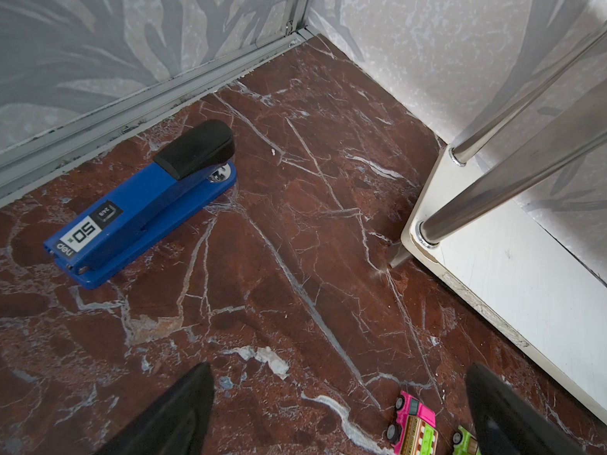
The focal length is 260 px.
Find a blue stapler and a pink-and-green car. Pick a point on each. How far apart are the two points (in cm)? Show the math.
Blue stapler: at (190, 173), depth ≈ 20.6 cm
Pink-and-green car: at (411, 433), depth ≈ 21.7 cm
Offset across the image ≈ 26.7 cm
Depth offset = 21.7 − 20.6 = 1.1 cm
Total distance = √(offset across the image² + depth offset²) = √(26.7² + 1.1²) = 26.7 cm
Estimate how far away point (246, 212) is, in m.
0.268
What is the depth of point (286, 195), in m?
0.298
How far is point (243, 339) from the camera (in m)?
0.218
